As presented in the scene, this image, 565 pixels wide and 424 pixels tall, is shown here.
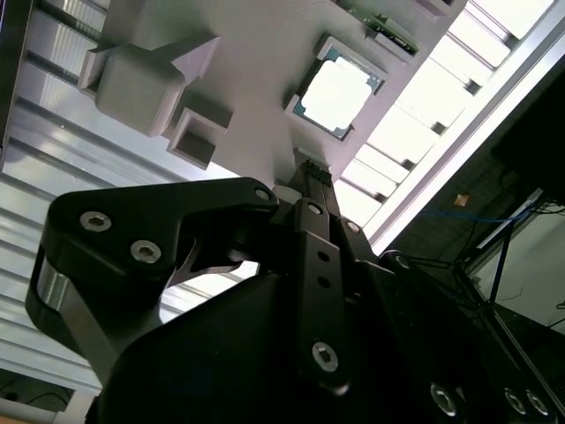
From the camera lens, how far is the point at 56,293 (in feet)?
0.26

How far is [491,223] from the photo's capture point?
1198 millimetres

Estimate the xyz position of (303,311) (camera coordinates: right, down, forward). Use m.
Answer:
(0.005, 0.022, 0.075)

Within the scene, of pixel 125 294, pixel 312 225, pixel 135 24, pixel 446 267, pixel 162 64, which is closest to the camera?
pixel 125 294

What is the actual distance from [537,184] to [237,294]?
3.641 ft

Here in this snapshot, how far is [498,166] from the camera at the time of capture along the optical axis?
43.01 inches

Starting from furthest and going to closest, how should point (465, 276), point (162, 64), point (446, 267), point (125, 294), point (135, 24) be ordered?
point (446, 267)
point (465, 276)
point (135, 24)
point (162, 64)
point (125, 294)

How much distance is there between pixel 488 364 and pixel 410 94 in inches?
9.45

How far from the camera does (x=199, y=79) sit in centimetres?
26.6

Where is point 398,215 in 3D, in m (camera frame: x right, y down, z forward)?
(0.114, 0.005, 0.339)

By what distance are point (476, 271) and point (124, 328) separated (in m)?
1.34

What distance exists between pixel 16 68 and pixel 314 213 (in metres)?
0.26

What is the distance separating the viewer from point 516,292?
1.30 meters

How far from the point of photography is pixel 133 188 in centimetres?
9.2

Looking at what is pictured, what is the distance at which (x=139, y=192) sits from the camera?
9.2 centimetres

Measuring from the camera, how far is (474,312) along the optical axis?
113.7 cm

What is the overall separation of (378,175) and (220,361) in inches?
11.03

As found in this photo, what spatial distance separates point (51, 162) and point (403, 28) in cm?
31.0

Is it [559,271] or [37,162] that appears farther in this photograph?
[559,271]

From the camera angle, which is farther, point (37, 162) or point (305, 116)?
point (37, 162)

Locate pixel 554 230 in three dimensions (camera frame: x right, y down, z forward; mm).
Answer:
(900, 65, 1138)

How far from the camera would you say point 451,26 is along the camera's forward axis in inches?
9.84
